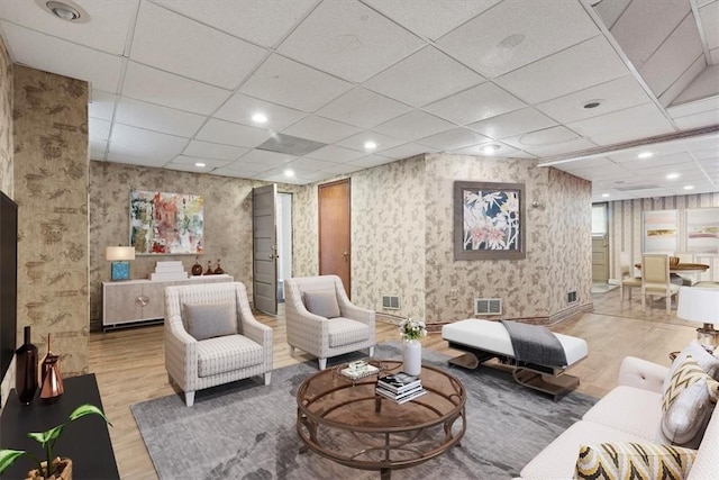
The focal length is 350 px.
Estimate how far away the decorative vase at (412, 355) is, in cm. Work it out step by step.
Edges: (412, 339), (412, 376)
True size ≈ 26.8 cm
Size in pixels = 376 - 339 = 37 px
Depth = focal length · true size / size in pixels = 350 · 26.8 / 37 = 253.5 cm
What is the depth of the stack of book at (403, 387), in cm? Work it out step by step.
Edges: (376, 394), (421, 381)
True size ≈ 31.1 cm
Size in pixels = √((421 - 376)² + (394 - 381)²) = 47 px
Depth = focal length · true size / size in pixels = 350 · 31.1 / 47 = 231.6 cm
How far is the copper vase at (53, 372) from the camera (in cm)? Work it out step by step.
Edges: (49, 333), (46, 403)
True size ≈ 35.4 cm
Size in pixels = √((49 - 46)² + (403 - 333)²) = 70 px
Depth = focal length · true size / size in pixels = 350 · 35.4 / 70 = 177.0 cm
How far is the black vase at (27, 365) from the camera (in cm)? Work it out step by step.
Edges: (27, 325), (27, 404)
True size ≈ 38.9 cm
Size in pixels = 404 - 325 = 79 px
Depth = focal length · true size / size in pixels = 350 · 38.9 / 79 = 172.3 cm
